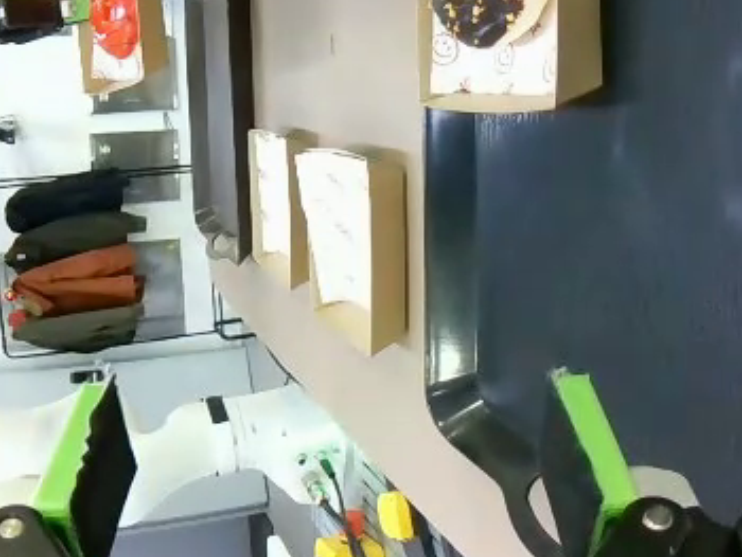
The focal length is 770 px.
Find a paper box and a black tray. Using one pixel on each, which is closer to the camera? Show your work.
Paper box: at (378, 259), depth ~ 53.6 cm
Black tray: at (668, 238), depth ~ 29.7 cm
Compare the depths: 29.7 < 53.6
Closer: black tray
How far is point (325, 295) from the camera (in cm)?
66.0
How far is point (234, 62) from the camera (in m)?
0.876
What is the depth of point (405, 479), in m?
0.567
